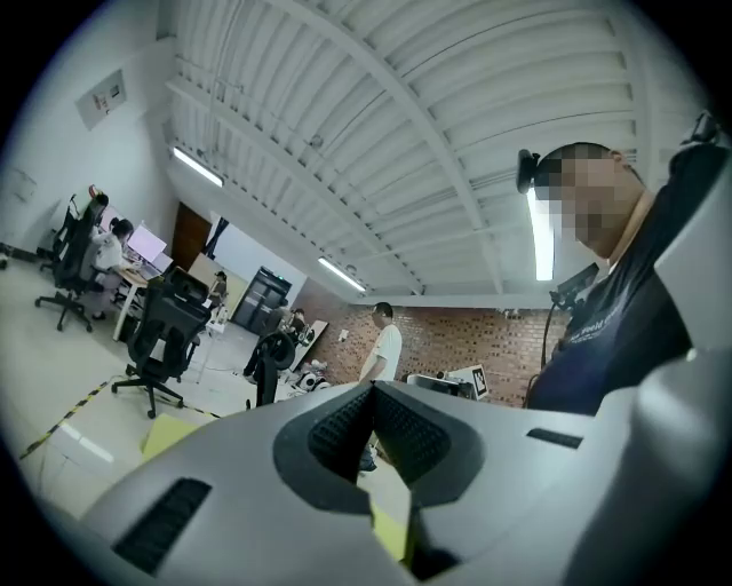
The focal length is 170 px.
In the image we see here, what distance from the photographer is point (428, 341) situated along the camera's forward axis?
9.134ft

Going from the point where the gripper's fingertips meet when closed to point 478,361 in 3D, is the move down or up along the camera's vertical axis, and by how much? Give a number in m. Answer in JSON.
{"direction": "down", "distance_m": 0.857}

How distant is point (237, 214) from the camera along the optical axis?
115.47 inches

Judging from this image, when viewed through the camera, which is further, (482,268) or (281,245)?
(281,245)

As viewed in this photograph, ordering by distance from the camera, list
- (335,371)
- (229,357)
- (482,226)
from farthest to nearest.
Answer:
(335,371)
(229,357)
(482,226)

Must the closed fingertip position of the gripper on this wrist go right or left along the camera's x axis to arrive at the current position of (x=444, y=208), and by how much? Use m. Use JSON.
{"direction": "right", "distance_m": 0.841}

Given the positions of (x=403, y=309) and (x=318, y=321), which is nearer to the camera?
(x=403, y=309)

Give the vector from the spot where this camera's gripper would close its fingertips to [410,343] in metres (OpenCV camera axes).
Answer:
(0.734, 0.832, 2.907)

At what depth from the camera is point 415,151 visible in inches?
51.01

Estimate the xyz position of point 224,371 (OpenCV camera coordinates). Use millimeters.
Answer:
(-2398, 1272, 2245)

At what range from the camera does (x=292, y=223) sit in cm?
310.6

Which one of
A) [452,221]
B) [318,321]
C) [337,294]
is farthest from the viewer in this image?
[318,321]

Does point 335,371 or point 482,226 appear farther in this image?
point 335,371

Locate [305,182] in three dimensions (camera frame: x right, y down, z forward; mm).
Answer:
(-787, -1408, 1868)

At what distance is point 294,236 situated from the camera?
329.7cm

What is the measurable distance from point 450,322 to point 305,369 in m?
3.73

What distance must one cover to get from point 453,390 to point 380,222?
2.39 m

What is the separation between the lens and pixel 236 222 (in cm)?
303.0

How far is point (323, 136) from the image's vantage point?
4.635ft

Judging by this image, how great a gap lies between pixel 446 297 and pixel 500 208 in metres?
1.80

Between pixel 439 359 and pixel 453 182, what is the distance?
7.734 feet

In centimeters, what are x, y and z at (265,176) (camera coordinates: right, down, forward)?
(-159.6, -183.6, 213.8)

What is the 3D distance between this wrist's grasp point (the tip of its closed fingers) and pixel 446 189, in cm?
197.5

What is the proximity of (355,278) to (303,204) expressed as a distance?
2.30 metres

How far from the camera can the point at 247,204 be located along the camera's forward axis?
2.67m

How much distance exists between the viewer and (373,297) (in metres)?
4.45

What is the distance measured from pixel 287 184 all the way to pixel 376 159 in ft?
4.89
